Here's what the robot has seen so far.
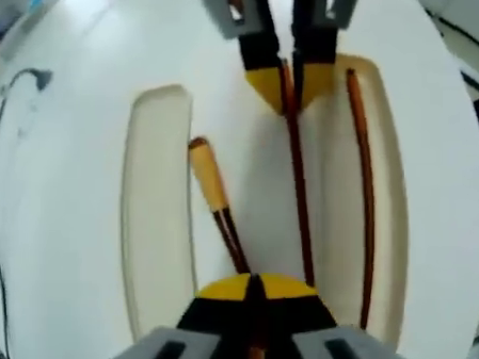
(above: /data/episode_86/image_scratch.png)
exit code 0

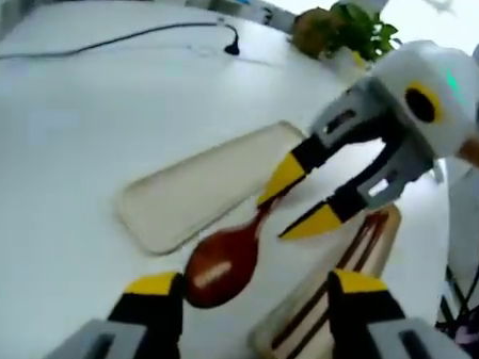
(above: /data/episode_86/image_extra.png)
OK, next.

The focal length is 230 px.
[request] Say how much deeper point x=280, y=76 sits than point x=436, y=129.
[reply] 35.9 centimetres
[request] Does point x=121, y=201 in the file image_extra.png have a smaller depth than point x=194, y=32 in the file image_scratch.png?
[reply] Yep
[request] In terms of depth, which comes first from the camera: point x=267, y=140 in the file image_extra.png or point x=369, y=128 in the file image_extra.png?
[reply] Point x=369, y=128 in the file image_extra.png
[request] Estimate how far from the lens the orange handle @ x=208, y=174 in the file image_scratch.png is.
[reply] 14.5 centimetres
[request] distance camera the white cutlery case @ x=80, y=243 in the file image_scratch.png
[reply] 15.0 centimetres
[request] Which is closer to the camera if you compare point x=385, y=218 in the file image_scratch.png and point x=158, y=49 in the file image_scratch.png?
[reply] Point x=385, y=218 in the file image_scratch.png
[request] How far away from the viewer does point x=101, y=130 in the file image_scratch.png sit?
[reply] 17.7 centimetres
